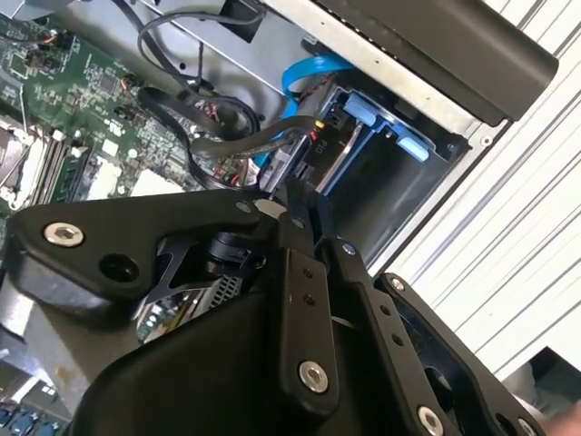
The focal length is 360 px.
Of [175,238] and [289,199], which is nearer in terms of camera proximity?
[175,238]

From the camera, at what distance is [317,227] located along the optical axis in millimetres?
138

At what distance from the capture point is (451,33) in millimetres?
148

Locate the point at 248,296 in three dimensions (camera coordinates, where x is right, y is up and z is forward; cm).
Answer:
(-1.0, -2.0, 8.9)

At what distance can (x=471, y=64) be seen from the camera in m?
0.15

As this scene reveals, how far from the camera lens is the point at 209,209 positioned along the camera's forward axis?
0.337 feet

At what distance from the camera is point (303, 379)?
6.4 cm

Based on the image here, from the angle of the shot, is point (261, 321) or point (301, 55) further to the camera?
point (301, 55)

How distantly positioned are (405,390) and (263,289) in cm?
4.3

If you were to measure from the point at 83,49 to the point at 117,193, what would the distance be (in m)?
0.13

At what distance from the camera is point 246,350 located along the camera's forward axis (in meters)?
0.07

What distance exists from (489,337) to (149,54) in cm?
45.7

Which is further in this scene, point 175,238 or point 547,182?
point 547,182

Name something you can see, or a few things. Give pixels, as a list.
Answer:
- disk wire (258, 143)
- blue cable (313, 69)

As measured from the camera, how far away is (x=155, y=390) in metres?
0.06

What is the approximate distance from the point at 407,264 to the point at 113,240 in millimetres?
348

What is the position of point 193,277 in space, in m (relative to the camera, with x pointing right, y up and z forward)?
(-0.028, -0.018, 0.104)

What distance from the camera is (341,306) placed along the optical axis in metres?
0.10
